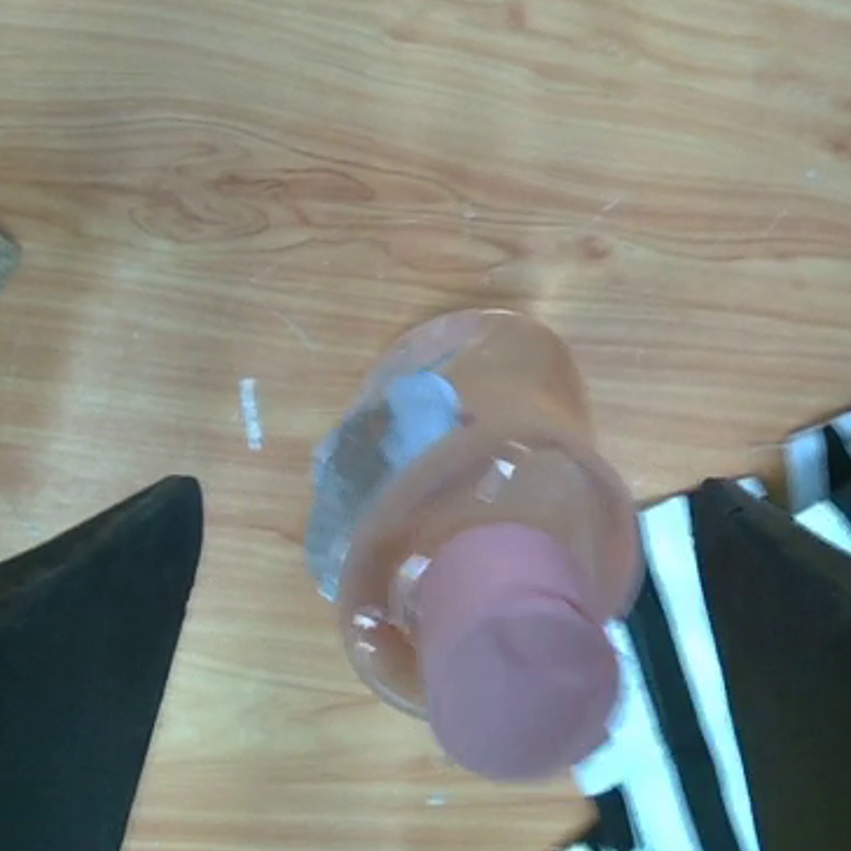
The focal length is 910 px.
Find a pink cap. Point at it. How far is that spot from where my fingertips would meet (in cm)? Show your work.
Where the fingertips would meet: pixel (445, 504), depth: about 14.9 cm
Pink cap: pixel (515, 653), depth: about 13.0 cm
Forward = object depth - fingertip depth = 13.0 - 14.9 = -1.9 cm
Right of the fingertips: about 1.1 cm
Down from the fingertips: about 1.9 cm
Distance = sqrt(forward^2 + right^2 + down^2) = sqrt((-1.9)^2 + 1.1^2 + 1.9^2) = 2.9 cm
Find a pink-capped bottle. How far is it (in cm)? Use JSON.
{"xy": [473, 524], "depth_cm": 15.2}
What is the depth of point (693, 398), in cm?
34.0
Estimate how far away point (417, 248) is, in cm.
32.0
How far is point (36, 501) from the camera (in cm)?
32.4
